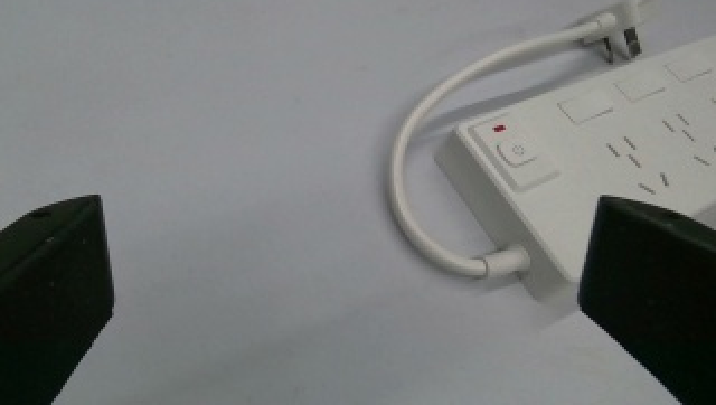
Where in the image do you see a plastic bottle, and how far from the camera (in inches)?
No plastic bottle in view, so I can't say.
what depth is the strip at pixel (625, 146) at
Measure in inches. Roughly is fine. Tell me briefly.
In this image, the depth of the strip at pixel (625, 146) is roughly 10 inches.
